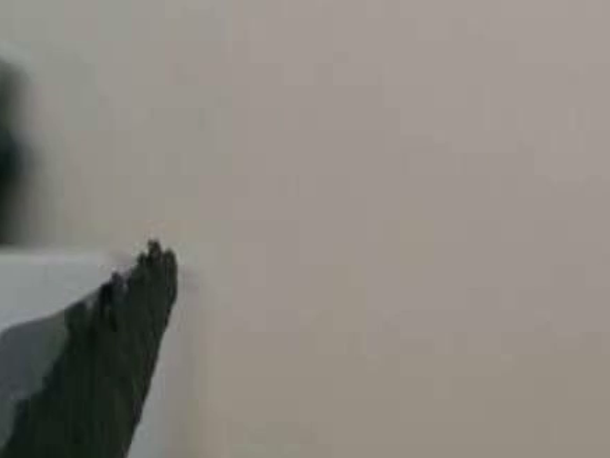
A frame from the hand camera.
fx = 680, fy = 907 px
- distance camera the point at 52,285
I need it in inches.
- Estimated at 44.6 inches.
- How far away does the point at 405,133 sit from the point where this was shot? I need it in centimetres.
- 118.6 centimetres or so.
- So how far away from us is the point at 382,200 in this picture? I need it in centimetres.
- It's 120.6 centimetres away.
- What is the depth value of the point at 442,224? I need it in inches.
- I'd estimate 45.1 inches.
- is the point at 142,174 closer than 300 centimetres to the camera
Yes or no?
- yes
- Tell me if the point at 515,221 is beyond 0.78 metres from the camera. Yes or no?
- yes
